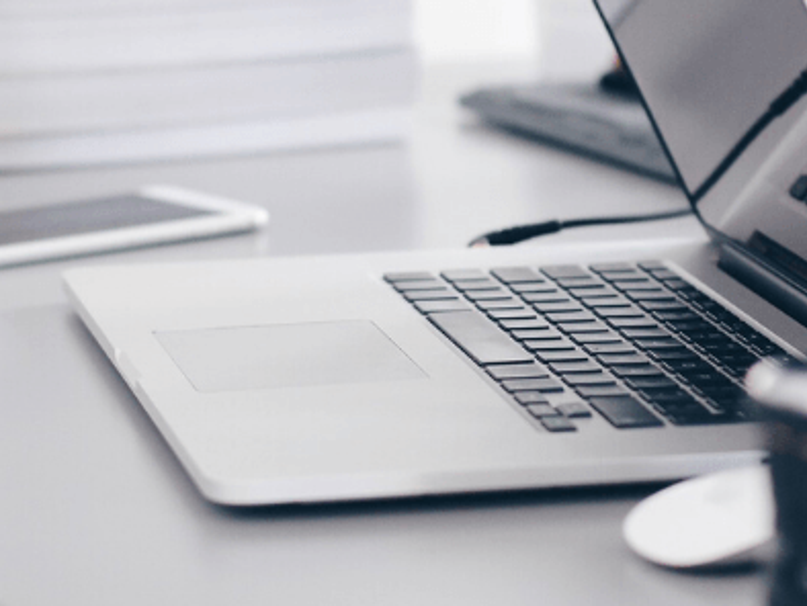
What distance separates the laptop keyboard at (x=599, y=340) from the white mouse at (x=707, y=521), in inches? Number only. 8.2
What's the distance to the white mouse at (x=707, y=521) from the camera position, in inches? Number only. 35.2
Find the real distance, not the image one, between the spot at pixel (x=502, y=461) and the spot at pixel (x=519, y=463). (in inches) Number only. 0.2
